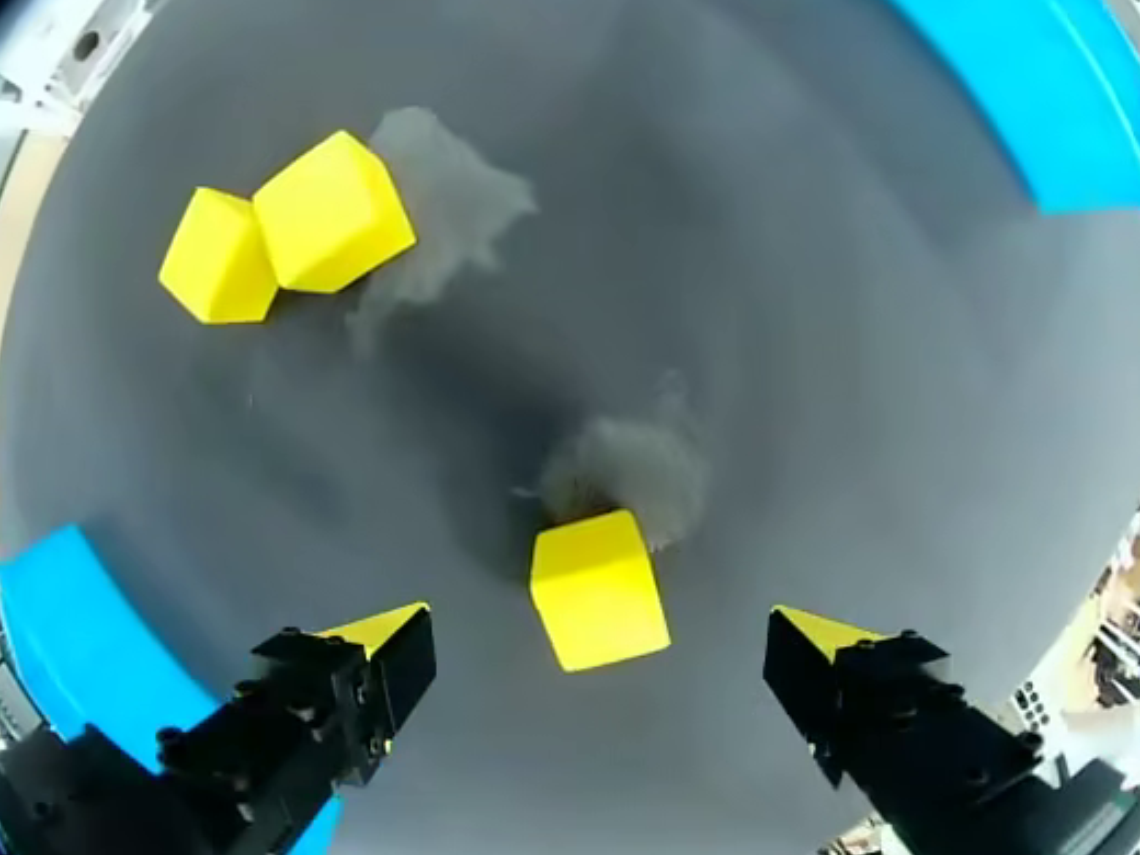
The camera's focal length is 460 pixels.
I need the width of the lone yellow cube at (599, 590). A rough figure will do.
3 centimetres

